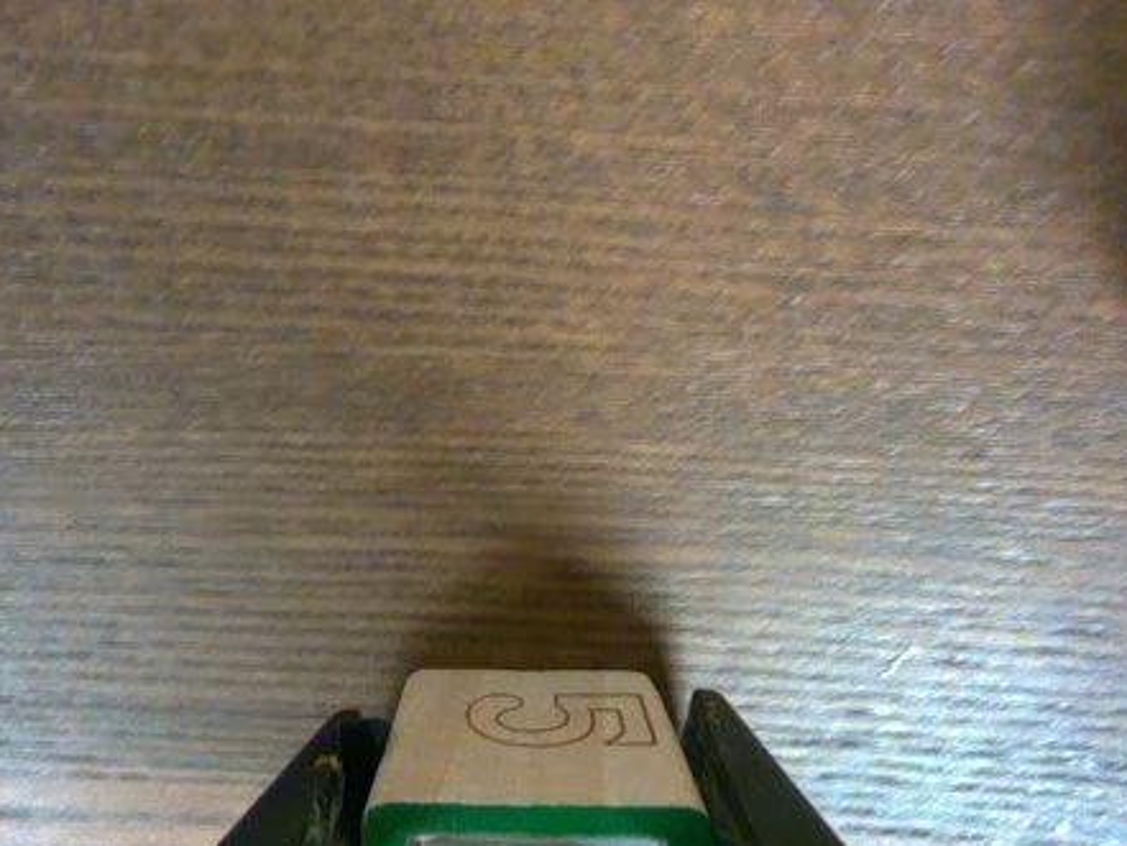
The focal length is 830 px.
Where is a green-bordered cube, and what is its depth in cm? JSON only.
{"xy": [537, 819], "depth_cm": 7.0}
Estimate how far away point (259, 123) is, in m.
0.09
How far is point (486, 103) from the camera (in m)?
0.09
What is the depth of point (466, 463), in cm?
10.0
